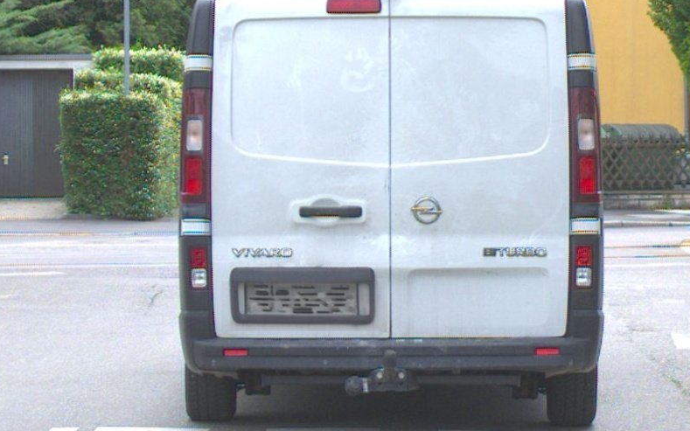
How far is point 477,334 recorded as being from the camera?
1242cm

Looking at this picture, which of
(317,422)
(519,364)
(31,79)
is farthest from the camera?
(31,79)

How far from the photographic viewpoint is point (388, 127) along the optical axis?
12395 millimetres

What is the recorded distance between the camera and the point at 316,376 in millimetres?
12320

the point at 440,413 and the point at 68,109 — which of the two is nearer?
the point at 440,413

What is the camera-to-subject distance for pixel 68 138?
51348 millimetres

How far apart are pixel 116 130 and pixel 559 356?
34.1 metres

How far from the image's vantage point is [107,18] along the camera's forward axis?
193 feet

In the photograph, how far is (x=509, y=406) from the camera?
14.5 metres

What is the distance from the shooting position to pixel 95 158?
4594 cm

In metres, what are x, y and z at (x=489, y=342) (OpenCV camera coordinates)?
(0.59, 0.52, 12.38)

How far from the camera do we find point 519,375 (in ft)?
40.2

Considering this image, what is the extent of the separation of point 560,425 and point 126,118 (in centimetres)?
3266

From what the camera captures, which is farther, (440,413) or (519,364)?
(440,413)

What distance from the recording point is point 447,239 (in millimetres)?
12390

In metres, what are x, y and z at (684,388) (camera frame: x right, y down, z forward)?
(1.75, 0.89, 15.47)

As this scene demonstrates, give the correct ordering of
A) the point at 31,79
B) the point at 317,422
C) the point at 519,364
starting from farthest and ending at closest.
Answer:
1. the point at 31,79
2. the point at 317,422
3. the point at 519,364

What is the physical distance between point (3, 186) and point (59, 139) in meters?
1.25

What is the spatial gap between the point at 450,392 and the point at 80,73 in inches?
1549

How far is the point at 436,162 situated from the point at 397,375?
2.93ft

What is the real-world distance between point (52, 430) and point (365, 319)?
1709 millimetres

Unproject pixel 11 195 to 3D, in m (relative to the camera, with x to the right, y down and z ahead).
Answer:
(-5.64, -0.35, 50.82)

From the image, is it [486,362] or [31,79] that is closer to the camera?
[486,362]
